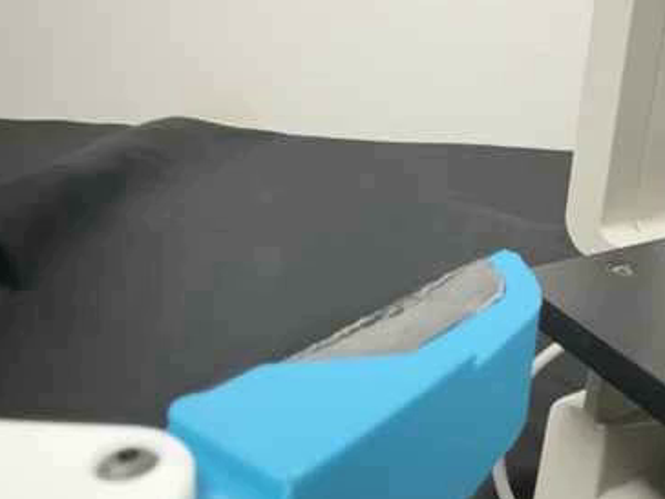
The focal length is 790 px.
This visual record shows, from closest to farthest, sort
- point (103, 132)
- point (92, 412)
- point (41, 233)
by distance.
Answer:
point (92, 412) → point (41, 233) → point (103, 132)

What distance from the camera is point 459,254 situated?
2.394 feet

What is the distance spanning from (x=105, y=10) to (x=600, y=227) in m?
0.81

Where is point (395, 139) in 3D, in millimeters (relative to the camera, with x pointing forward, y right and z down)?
(974, 77, -136)

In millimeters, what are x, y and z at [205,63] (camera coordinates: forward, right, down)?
(981, -155, -229)

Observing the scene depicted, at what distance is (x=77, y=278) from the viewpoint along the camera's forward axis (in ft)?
2.24

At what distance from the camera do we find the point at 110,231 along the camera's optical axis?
0.77 m

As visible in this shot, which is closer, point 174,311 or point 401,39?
point 174,311

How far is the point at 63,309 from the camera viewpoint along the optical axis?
25.17 inches

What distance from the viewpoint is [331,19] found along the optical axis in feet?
3.04

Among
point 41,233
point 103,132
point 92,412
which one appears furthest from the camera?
point 103,132

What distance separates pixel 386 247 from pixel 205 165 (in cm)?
29.1

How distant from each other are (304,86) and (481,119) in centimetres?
22.1

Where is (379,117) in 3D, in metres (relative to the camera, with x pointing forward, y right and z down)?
(0.964, 0.056, -0.161)

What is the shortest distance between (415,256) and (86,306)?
10.87 inches

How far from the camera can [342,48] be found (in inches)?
36.97

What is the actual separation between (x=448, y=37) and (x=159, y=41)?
0.35 meters

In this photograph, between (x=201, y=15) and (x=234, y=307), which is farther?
(x=201, y=15)

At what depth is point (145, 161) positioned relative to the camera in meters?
0.94

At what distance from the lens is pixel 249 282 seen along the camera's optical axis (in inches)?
26.83

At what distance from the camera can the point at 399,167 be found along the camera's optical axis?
0.94 meters

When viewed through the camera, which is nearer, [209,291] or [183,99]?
[209,291]

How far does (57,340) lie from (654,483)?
1.414 ft
